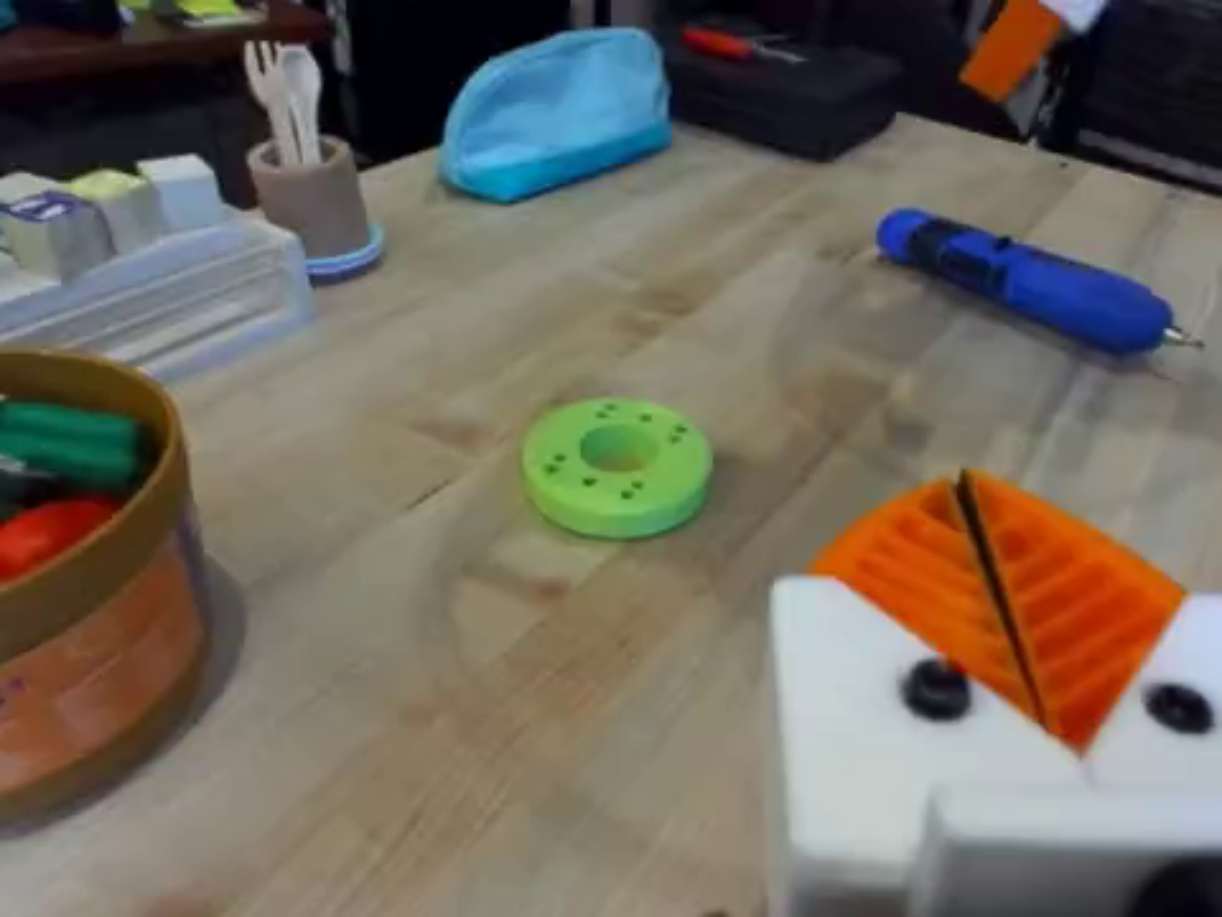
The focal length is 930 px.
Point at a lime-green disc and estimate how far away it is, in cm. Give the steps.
Position in the image: (617, 454)
Endpoints: (523, 468), (709, 468)
Span in the image = 709 - 523 = 186 px
Physical span ~ 8.5 cm
Depth = focal length * physical span / span in the image = 930 * 8.5 / 186 = 42.5 cm
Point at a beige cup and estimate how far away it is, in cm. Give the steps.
Position in the image: (311, 202)
Endpoints: (262, 208), (358, 185)
Span in the image = sqrt((358 - 262)**2 + (208 - 185)**2) = 99 px
Physical span ~ 5.6 cm
Depth = focal length * physical span / span in the image = 930 * 5.6 / 99 = 52.6 cm
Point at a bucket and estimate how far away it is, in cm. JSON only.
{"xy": [62, 661], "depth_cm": 25.6}
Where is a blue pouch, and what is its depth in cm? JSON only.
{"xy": [561, 113], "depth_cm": 70.8}
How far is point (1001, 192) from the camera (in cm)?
81.1
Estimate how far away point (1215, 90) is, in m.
1.55
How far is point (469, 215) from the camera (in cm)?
67.1
